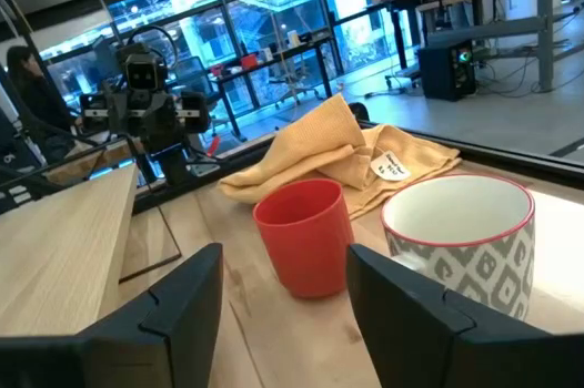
Pulling the white-grey patterned mug at [456, 216] toward the side edge of the photo it's farthest from: right or left?
left
Scanning the image left to right, which of the white-grey patterned mug at [456, 216] or the red mug at [299, 255] would the arm reach last?
the white-grey patterned mug
